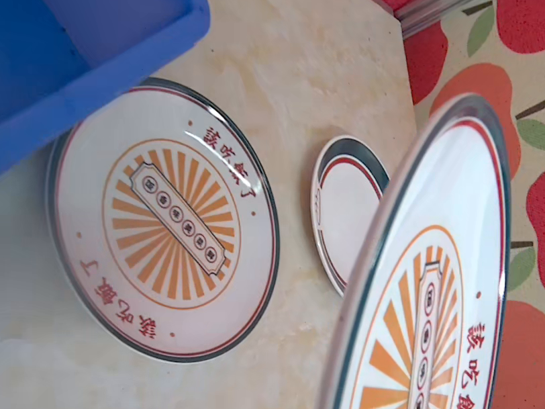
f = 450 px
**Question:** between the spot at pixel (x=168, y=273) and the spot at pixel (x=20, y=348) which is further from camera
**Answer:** The spot at pixel (x=168, y=273)

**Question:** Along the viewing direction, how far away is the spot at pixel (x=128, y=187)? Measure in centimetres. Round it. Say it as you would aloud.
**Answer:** Thirty centimetres

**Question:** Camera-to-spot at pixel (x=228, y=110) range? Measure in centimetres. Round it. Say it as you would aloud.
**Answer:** Thirty-nine centimetres

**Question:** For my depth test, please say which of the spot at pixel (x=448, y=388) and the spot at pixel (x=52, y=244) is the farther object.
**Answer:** The spot at pixel (x=52, y=244)

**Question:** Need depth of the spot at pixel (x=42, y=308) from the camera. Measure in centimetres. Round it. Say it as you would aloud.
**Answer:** Twenty-five centimetres

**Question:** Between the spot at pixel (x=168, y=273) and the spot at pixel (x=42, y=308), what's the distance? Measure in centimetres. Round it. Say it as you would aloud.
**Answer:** Eight centimetres

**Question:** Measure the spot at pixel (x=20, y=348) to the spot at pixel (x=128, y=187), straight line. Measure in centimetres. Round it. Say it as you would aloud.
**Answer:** Eleven centimetres

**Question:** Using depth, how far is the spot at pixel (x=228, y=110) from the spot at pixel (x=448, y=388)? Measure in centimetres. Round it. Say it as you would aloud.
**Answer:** Twenty-eight centimetres

